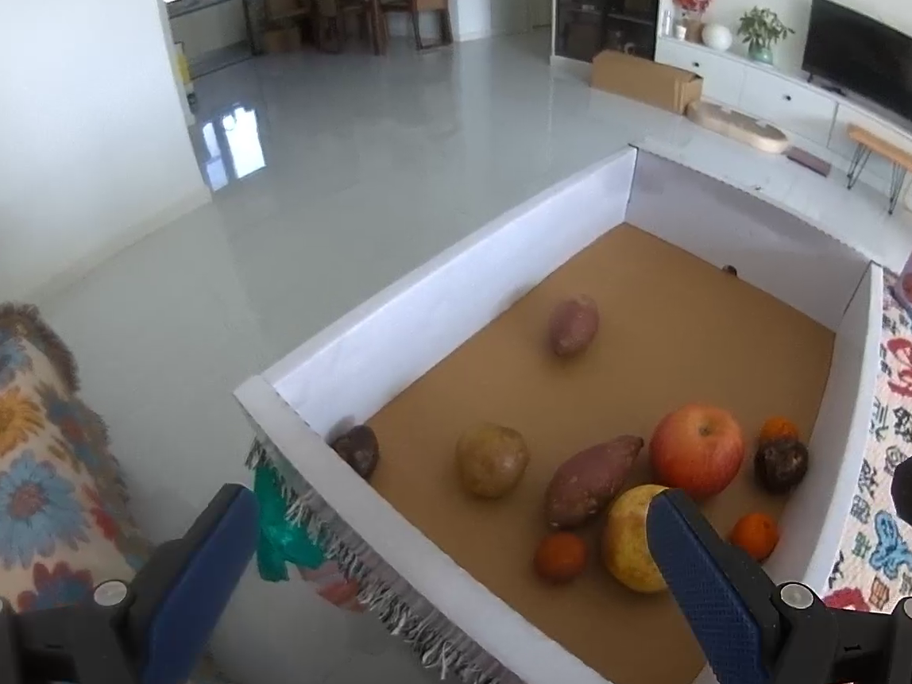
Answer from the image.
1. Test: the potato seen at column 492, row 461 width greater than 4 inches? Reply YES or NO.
NO.
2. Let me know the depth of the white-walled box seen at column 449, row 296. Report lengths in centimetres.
36.0 centimetres.
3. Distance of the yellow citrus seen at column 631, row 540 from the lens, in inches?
9.6 inches.
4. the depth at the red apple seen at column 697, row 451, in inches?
10.9 inches.
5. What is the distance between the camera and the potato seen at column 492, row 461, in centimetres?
29.7 centimetres.
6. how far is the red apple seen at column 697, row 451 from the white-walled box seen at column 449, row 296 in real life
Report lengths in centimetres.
20.5 centimetres.
